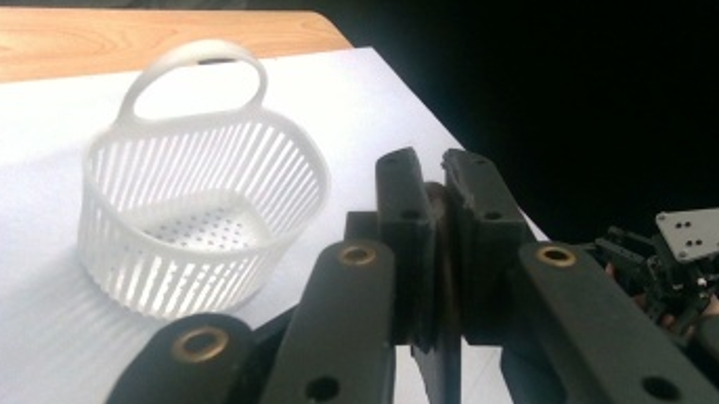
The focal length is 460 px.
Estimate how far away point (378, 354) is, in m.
0.060
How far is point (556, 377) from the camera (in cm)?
6.8
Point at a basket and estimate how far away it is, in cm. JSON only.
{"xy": [206, 183], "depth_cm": 33.2}
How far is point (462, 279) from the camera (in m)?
0.093
